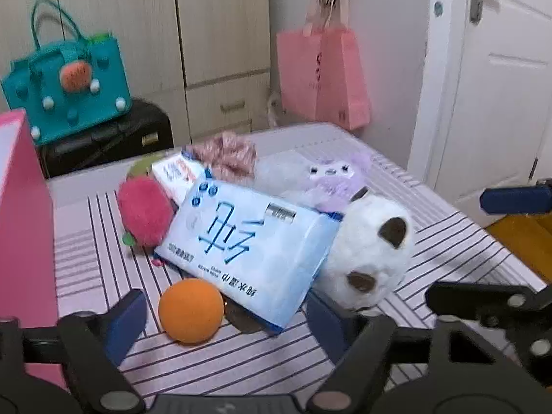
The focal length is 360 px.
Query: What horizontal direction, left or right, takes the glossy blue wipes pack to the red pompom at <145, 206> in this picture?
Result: Left.
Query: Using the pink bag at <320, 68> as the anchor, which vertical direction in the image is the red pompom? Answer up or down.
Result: Down.
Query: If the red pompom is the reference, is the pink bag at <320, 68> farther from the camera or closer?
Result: Farther.
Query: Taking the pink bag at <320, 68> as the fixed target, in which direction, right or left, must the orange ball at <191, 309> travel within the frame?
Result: Right.
